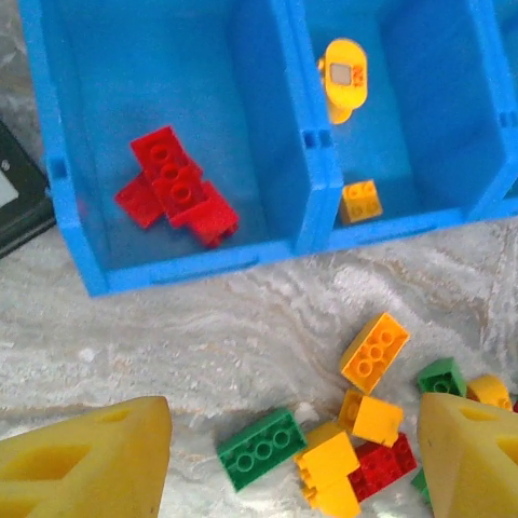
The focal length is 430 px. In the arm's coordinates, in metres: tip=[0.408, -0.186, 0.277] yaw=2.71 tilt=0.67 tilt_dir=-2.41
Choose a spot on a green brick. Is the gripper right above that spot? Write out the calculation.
Green brick: pixel (258, 448)
Spot straight below the gripper: (197, 353)
Error right in the image ~ 0.046 m
Error up in the image ~ -0.072 m
Image right, in the arm's axes = (cos(yaw), sin(yaw)) = (cos(2.71), sin(2.71)) = (-0.908, 0.418)
Image up, in the arm's axes = (-sin(yaw), cos(yaw)) = (-0.418, -0.908)
Move = error right * image right + error up * image up = 0.046 * (-0.908, 0.418) + (-0.072) * (-0.418, -0.908) = (-0.012, 0.085) m
Target = tip + move = (0.408, -0.186) + (-0.012, 0.085) = (0.396, -0.101) m
Distance to move = sqrt((-0.012)**2 + 0.085**2) = 0.086 m
Lined up (within 0.02 m)? 0.086 >= 0.02, so no
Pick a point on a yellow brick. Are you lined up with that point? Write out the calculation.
Yellow brick: pixel (373, 350)
Spot straight below the gripper: (197, 353)
Error right in the image ~ 0.147 m
Error up in the image ~ 0.001 m
Image right, in the arm's axes = (cos(yaw), sin(yaw)) = (cos(2.71), sin(2.71)) = (-0.908, 0.418)
Image up, in the arm's axes = (-sin(yaw), cos(yaw)) = (-0.418, -0.908)
Move = error right * image right + error up * image up = 0.147 * (-0.908, 0.418) + 0.001 * (-0.418, -0.908) = (-0.134, 0.061) m
Target = tip + move = (0.408, -0.186) + (-0.134, 0.061) = (0.274, -0.125) m
Distance to move = sqrt((-0.134)**2 + 0.061**2) = 0.147 m
Lined up (within 0.02 m)? 0.147 >= 0.02, so no
